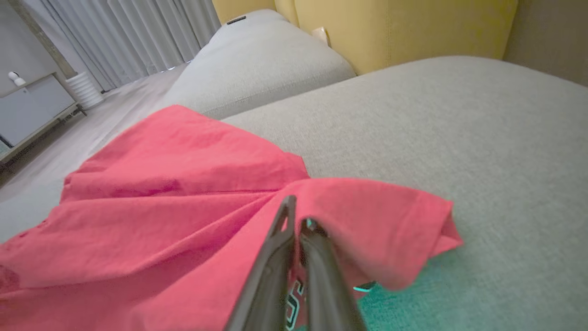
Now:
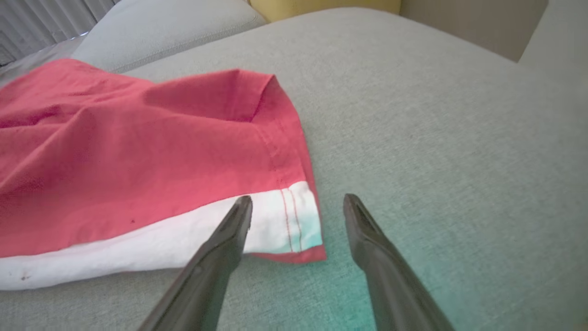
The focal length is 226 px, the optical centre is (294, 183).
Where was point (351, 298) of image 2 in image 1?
out of view
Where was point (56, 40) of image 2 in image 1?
[148, 73]
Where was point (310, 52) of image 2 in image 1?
[447, 117]
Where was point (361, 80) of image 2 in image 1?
[539, 166]
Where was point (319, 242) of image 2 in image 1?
out of view
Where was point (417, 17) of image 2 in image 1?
[529, 63]
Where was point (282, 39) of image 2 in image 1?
[400, 96]
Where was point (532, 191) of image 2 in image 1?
out of view
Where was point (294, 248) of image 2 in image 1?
out of view
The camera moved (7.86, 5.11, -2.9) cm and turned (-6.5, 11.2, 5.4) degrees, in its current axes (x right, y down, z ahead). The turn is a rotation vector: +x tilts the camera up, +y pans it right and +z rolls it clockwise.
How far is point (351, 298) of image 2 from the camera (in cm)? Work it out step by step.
In image 1: out of view, so can't triangulate
Depth by eye: about 10.7 cm
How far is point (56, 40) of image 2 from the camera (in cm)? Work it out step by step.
In image 1: (148, 73)
Lens distortion: too large to triangulate
Depth by eye: about 258.7 cm
